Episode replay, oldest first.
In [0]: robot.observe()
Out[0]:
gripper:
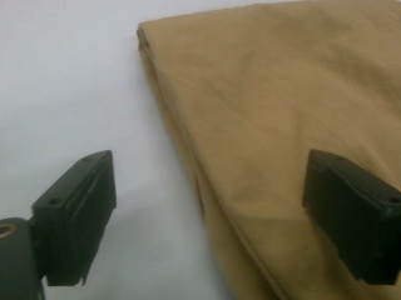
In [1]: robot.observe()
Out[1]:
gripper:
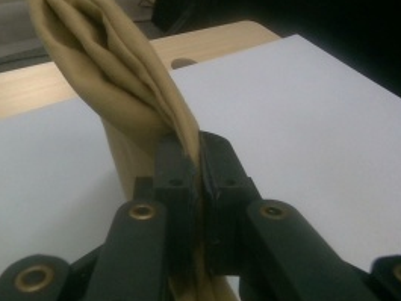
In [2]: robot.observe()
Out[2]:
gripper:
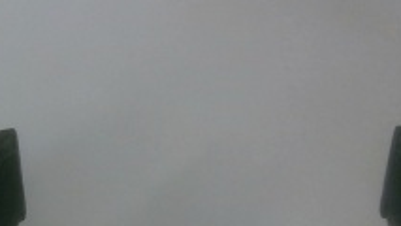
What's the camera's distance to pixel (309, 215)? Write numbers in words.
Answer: Twenty-three centimetres
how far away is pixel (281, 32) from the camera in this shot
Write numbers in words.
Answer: Thirty-four centimetres
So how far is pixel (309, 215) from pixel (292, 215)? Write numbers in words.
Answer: One centimetre
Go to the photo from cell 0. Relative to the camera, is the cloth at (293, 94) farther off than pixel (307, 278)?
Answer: Yes
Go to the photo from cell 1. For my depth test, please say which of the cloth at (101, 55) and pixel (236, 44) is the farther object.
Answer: Pixel (236, 44)
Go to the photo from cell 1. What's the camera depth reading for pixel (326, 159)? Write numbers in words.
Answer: Thirty-nine centimetres
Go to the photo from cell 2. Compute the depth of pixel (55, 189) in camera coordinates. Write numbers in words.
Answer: Twenty-two centimetres
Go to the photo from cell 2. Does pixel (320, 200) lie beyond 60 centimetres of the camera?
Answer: No
